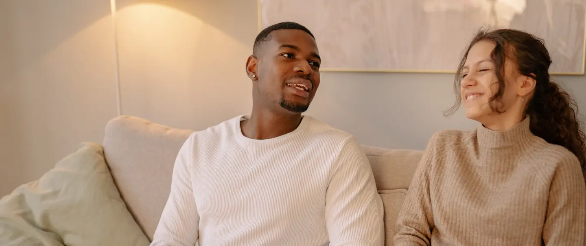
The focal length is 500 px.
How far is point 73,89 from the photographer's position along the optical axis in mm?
2631

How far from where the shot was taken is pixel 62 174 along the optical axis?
192 cm

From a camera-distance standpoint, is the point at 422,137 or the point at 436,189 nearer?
the point at 436,189

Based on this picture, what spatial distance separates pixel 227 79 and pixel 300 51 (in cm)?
83

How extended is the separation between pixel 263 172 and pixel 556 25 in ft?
3.47

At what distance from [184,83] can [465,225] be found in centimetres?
157

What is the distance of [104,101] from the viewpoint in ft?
8.55

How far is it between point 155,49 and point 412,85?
129 centimetres

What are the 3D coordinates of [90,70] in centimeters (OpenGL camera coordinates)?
(-106, 28, -259)

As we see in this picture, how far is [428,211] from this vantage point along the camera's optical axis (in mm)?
1399

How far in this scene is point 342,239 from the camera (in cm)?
138

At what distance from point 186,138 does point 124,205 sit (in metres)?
0.35

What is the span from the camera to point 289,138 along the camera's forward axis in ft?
5.07

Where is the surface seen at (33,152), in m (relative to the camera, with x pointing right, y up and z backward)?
(-1.43, -0.16, -2.73)

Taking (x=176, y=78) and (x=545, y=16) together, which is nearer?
(x=545, y=16)

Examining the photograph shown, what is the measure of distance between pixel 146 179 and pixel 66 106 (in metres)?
1.02

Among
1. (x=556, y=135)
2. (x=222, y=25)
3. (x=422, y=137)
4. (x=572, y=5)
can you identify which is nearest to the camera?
(x=556, y=135)

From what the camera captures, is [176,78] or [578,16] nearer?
[578,16]

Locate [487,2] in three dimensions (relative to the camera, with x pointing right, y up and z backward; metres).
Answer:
(0.66, 0.41, -1.70)

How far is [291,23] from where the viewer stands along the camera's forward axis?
1.64 meters

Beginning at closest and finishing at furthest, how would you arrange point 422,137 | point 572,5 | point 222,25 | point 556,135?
1. point 556,135
2. point 572,5
3. point 422,137
4. point 222,25

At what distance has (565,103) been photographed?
136 cm

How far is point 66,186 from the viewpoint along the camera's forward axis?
6.17 ft
